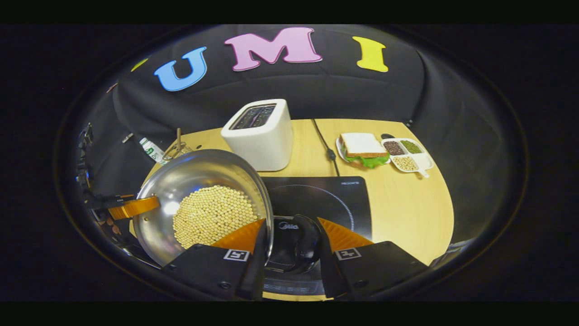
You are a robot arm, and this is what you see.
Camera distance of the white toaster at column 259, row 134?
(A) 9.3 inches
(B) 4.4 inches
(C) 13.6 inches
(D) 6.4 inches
(A)
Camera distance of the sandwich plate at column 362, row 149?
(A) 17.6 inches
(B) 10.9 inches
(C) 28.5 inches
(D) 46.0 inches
(B)
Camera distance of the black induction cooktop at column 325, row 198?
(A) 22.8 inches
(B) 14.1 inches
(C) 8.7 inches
(C)
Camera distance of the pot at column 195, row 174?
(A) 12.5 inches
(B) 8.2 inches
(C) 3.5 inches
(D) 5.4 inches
(B)
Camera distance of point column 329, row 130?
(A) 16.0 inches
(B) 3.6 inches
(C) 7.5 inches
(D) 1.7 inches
(A)
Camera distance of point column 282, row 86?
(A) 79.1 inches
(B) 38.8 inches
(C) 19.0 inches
(C)
